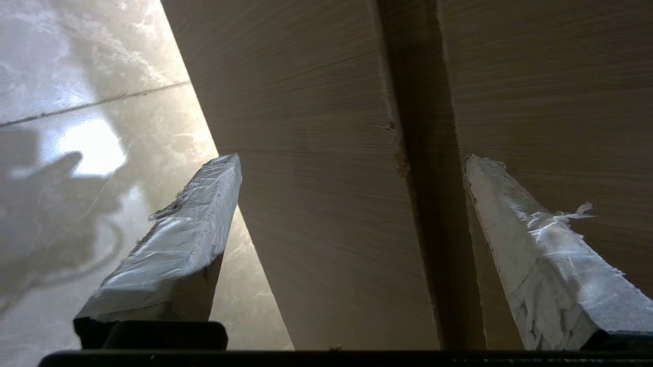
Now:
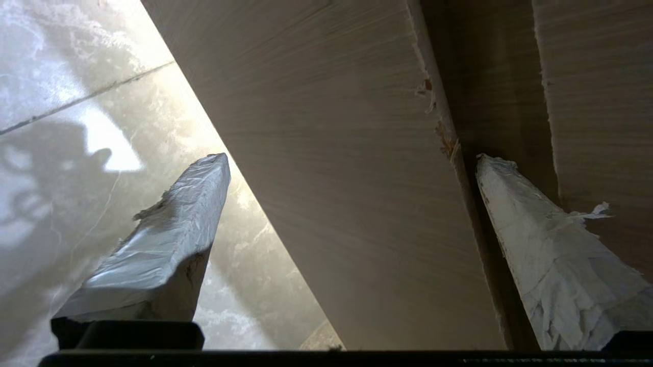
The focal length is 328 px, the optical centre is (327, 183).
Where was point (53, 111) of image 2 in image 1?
[62, 111]
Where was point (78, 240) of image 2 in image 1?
[58, 235]
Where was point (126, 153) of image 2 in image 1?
[121, 159]
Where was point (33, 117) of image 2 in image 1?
[42, 114]
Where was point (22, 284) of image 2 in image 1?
out of view
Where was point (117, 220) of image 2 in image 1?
[99, 221]
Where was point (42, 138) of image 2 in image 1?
[45, 134]
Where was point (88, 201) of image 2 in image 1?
[76, 198]
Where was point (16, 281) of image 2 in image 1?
out of view
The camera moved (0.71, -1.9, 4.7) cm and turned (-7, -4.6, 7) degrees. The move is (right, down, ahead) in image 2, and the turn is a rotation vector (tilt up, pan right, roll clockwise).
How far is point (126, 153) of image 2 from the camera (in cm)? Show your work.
In image 1: (121, 159)
Lens distortion: small
Corrected for the turn = (121, 159) rotated by (7, 4.6, -7) degrees = (150, 143)
Parallax in x = 150 − 126 = 24 px
Pixels from centre = 150 − 327 = -177 px
Depth = (focal length × move right − pixels from centre × move ahead) ÷ parallax = (328 × 0.71 − (-177) × 4.7) ÷ 24 = (232.88 − (-831.9)) ÷ 24 = 1064.78 ÷ 24 = 44.4 cm
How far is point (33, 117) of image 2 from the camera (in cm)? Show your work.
In image 1: (42, 114)
Lens distortion: small
Corrected for the turn = (42, 114) rotated by (7, 4.6, -7) degrees = (70, 110)
Parallax in x = 70 − 33 = 37 px
Pixels from centre = 70 − 327 = -257 px
Depth = (focal length × move right − pixels from centre × move ahead) ÷ parallax = (328 × 0.71 − (-257) × 4.7) ÷ 37 = (232.88 − (-1207.9)) ÷ 37 = 1440.78 ÷ 37 = 38.9 cm
